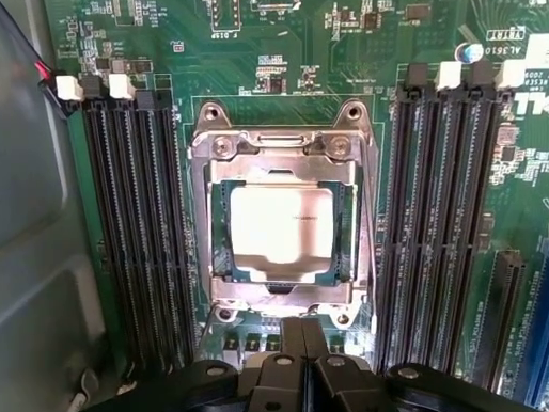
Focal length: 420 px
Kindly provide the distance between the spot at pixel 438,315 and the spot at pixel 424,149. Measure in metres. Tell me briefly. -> Roughly 0.078 meters in a straight line.
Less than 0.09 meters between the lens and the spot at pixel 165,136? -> no
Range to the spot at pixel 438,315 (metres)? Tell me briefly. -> 0.191 meters from the camera.
